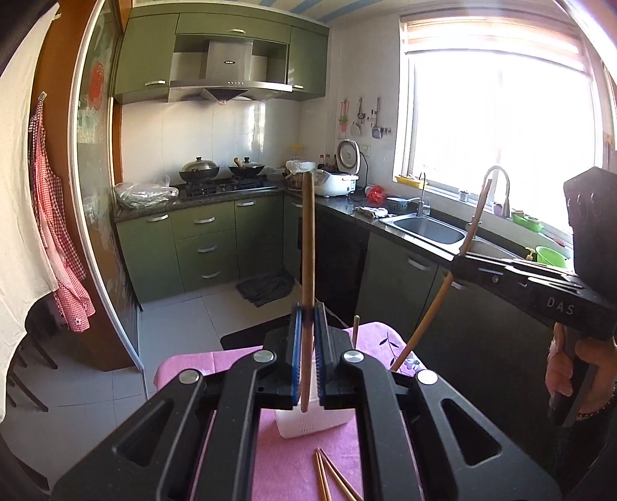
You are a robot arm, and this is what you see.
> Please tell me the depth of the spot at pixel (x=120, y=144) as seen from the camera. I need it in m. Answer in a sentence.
Its depth is about 1.3m.
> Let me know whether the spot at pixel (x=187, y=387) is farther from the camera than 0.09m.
No
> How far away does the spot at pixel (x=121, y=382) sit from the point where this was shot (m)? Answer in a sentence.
The spot at pixel (x=121, y=382) sits about 0.9m away.
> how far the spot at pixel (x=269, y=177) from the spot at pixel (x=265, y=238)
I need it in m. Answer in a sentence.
The distance is about 0.7m.
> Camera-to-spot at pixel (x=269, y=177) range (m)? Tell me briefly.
About 2.2m.
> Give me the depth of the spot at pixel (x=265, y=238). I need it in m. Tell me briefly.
1.9m, roughly.
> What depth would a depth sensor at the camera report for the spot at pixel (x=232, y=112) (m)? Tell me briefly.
Maybe 1.8m.
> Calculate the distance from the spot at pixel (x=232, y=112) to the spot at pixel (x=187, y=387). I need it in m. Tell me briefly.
Looks like 2.2m.
